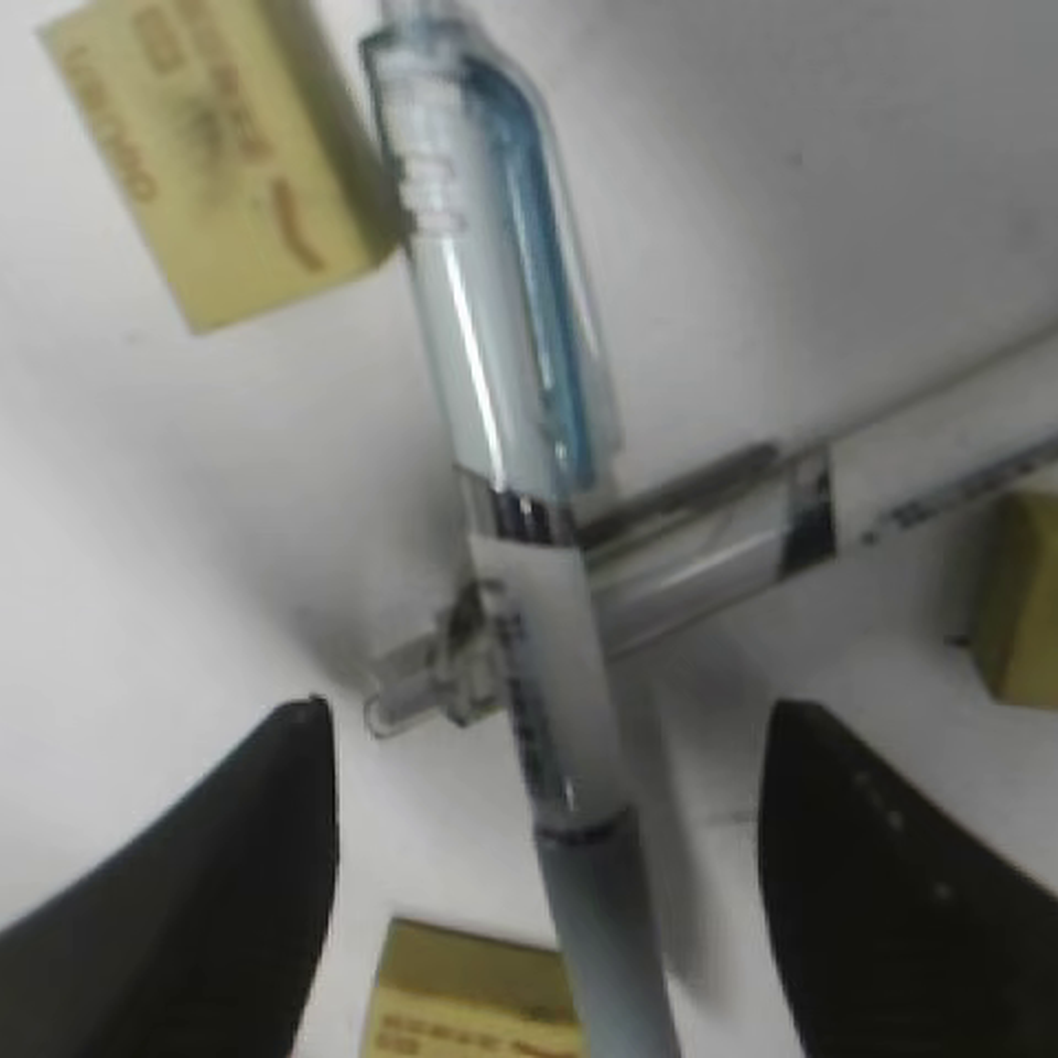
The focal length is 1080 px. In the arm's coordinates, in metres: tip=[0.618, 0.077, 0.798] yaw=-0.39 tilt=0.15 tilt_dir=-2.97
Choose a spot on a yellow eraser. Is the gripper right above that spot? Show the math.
Yellow eraser: at (214, 104)
Spot straight below the gripper: (545, 808)
Error right in the image ≈ -0.033 m
Error up in the image ≈ 0.072 m
Image right, in the arm's axes = (cos(yaw), sin(yaw)) = (cos(-0.39), sin(-0.39)) = (0.925, -0.380)
Image up, in the arm's axes = (-sin(yaw), cos(yaw)) = (0.380, 0.925)
Move = error right × image right + error up × image up = -0.033 × (0.925, -0.380) + 0.072 × (0.380, 0.925) = (-0.003, 0.079) m
Goal = tip + move = (0.618, 0.077) + (-0.003, 0.079) = (0.615, 0.156) m
Distance to move = √((-0.003)² + 0.079²) = 0.079 m
Lined up (within 0.02 m)? 0.079 ≥ 0.02, so no
